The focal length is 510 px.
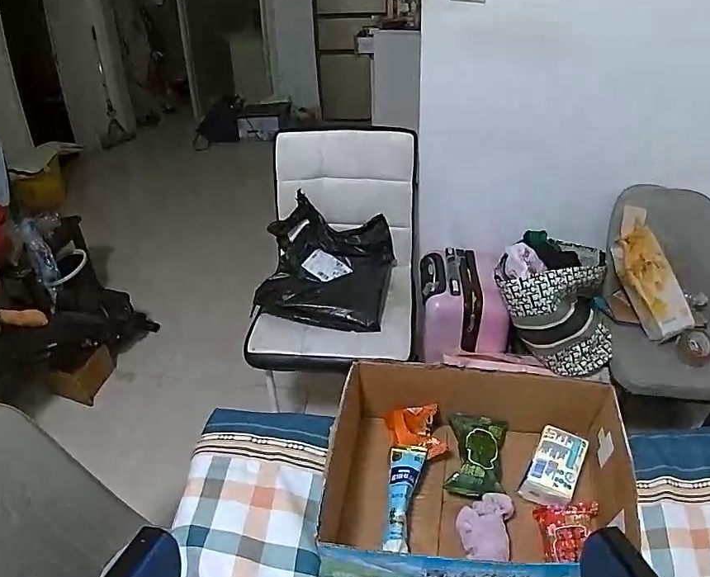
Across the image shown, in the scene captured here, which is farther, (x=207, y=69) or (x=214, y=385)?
(x=207, y=69)

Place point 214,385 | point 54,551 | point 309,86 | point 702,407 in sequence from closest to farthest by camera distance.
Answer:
point 54,551, point 702,407, point 214,385, point 309,86

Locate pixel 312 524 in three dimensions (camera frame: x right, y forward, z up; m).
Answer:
(-0.052, 0.541, -0.271)

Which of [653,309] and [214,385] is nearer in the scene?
[653,309]

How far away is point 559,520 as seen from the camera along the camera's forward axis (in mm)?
499

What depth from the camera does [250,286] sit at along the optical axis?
2.203m

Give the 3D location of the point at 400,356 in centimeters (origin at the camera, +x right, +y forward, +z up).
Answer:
(11.0, 120.4, -16.1)

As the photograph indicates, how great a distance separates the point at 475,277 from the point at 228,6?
12.119 feet

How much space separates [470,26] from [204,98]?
358.3 centimetres

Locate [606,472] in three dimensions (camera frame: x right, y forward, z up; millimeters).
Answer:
(305, 529, -213)

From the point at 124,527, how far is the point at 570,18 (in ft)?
4.923

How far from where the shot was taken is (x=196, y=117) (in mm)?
4164

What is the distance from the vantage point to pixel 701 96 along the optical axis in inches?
41.88

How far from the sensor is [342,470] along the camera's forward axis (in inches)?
21.98

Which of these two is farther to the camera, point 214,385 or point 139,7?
point 139,7

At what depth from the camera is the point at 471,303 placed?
1268mm

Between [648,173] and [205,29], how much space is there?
3.931 m

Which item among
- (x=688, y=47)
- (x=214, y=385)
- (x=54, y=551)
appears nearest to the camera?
(x=54, y=551)

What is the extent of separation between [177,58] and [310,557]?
4941mm

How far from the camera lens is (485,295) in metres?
1.277

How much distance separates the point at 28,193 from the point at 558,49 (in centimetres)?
329.7

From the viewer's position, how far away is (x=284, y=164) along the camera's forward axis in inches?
54.84

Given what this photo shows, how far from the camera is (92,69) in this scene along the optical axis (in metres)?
3.808
